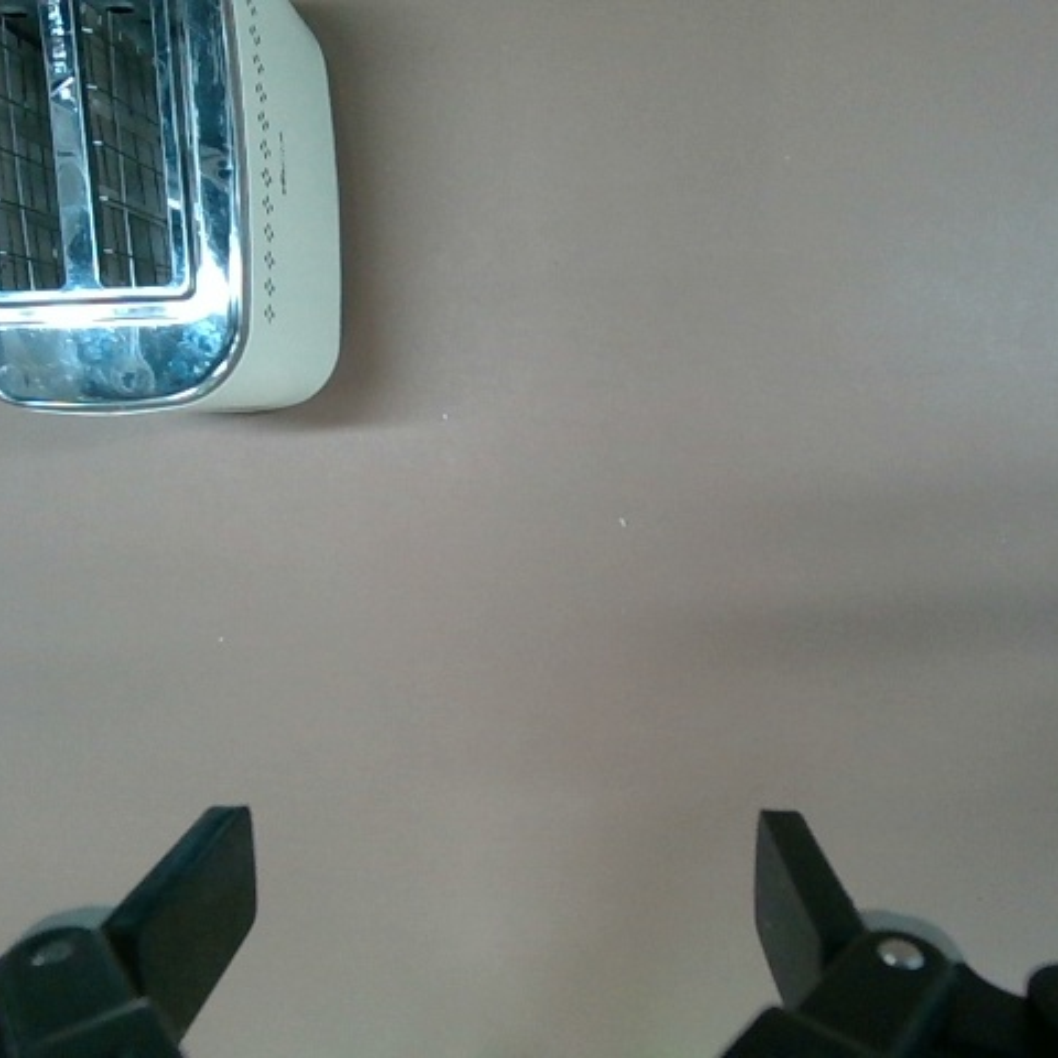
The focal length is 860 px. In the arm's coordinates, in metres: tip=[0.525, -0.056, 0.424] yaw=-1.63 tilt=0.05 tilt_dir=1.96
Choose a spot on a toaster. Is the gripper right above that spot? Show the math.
Toaster: pixel (126, 155)
Going straight down, the gripper lands at: (572, 560)
Error right in the picture ~ -0.213 m
Error up in the picture ~ 0.226 m
Picture right, in the arm's axes = (cos(yaw), sin(yaw)) = (cos(-1.63), sin(-1.63)) = (-0.059, -0.998)
Picture up, in the arm's axes = (-sin(yaw), cos(yaw)) = (0.998, -0.059)
Move = error right * picture right + error up * picture up = -0.213 * (-0.059, -0.998) + 0.226 * (0.998, -0.059) = (0.238, 0.199) m
New position = tip + move = (0.525, -0.056) + (0.238, 0.199) = (0.763, 0.143) m
Distance to move = sqrt(0.238**2 + 0.199**2) = 0.310 m
Lined up (within 0.02 m)? 0.310 >= 0.02, so no
